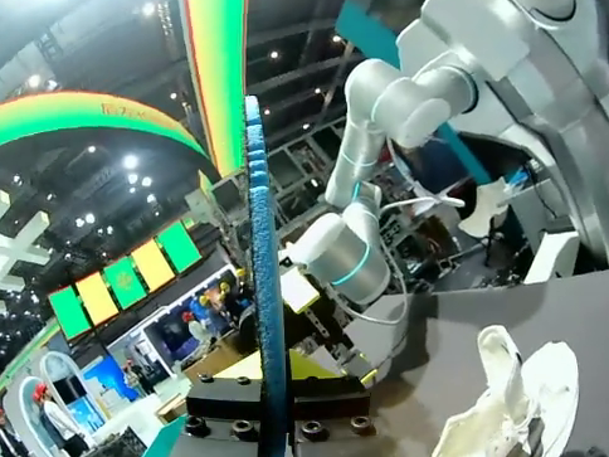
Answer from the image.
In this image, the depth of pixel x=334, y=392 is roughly 0.07 m.
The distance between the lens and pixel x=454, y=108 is 0.48 m.
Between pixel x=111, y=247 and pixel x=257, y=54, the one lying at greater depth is pixel x=111, y=247.
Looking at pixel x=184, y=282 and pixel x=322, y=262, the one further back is pixel x=184, y=282.
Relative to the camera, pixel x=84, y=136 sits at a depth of 3.24 m.
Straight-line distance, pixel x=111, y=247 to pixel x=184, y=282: 2.47 m.
